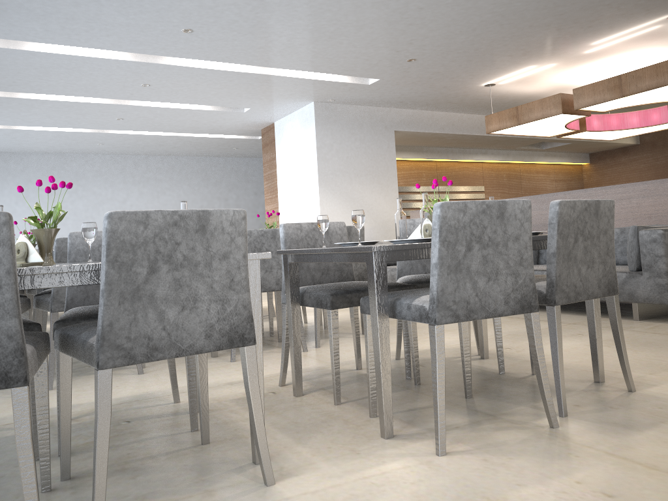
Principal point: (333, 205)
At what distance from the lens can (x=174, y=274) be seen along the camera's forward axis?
1.48 m

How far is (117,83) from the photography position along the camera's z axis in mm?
6226

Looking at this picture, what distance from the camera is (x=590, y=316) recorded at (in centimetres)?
245

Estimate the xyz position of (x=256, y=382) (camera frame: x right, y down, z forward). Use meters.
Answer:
(-0.21, 0.49, 1.60)

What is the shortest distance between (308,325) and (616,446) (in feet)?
10.2

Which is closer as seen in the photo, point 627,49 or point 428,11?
point 428,11

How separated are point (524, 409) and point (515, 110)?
5.19 metres

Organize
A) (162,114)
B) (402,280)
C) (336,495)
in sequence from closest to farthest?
(336,495)
(402,280)
(162,114)

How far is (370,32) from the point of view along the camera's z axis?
16.9 ft

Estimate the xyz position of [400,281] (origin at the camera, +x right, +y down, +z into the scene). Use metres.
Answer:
(0.33, 0.37, 2.81)

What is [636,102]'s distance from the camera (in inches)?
233

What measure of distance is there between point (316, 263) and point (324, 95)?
4.73 metres

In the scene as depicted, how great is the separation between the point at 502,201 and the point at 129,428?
1.59 metres

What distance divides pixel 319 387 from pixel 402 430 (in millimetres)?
721

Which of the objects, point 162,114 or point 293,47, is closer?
point 293,47

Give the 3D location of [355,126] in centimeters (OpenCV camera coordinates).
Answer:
(29, -106, 778)

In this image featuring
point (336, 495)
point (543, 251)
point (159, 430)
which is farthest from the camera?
point (543, 251)

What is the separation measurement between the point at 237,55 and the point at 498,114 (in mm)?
3276

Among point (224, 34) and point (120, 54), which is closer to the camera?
point (224, 34)

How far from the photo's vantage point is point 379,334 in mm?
1903

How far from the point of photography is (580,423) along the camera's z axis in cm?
193

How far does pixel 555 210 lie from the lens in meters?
2.08

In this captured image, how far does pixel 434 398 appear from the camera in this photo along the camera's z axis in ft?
5.77
